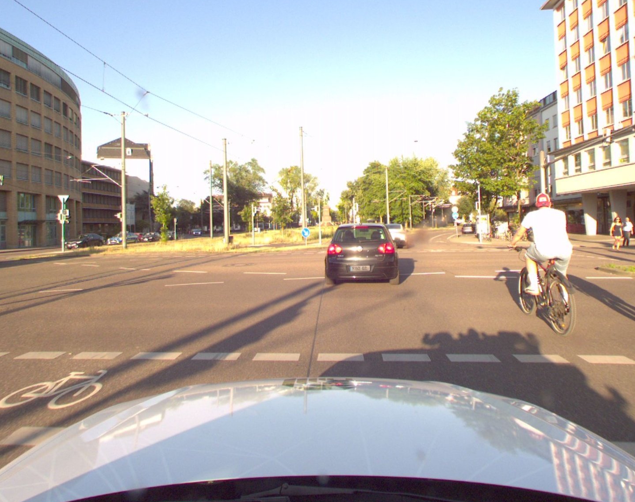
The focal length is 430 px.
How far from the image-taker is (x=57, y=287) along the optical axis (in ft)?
37.4

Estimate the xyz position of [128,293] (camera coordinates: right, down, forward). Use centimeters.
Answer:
(-433, 95, 987)

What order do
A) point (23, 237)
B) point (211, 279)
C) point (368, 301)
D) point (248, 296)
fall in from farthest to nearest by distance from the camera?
point (23, 237) → point (211, 279) → point (248, 296) → point (368, 301)

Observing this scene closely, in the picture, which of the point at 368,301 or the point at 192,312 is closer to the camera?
the point at 192,312

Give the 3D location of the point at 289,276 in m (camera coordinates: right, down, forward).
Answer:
(-0.78, 0.68, 12.20)

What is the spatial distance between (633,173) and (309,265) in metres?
28.6

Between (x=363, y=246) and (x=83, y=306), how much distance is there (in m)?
5.79

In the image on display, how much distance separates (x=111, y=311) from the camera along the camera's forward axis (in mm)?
7828

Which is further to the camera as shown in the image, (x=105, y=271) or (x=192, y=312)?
(x=105, y=271)

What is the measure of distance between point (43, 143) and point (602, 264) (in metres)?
63.9

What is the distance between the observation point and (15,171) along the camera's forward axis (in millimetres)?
50836

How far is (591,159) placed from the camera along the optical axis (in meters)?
36.6

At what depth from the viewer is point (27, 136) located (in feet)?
172

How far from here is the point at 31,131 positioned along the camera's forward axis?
53.2 metres

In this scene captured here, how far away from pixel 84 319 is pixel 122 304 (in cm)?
157

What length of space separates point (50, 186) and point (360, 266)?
6186cm

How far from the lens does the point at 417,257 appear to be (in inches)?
680

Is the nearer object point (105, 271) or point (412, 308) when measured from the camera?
point (412, 308)

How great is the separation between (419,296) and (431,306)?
929 millimetres

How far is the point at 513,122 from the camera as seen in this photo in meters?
37.8

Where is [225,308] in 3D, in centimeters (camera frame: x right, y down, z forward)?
(-163, 98, 772)

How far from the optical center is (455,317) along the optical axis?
6684mm

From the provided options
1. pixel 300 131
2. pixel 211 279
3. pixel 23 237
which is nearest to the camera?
pixel 211 279
